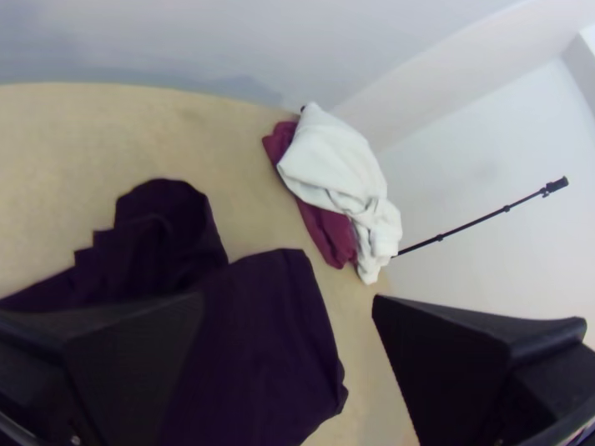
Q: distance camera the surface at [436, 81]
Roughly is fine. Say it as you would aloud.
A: Ninety-one centimetres
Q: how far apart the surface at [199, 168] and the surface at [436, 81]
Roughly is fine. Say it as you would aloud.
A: One hundred two centimetres
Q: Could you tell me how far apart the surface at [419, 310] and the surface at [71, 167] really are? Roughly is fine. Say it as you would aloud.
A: Twenty-five centimetres
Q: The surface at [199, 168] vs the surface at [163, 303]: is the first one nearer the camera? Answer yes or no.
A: No
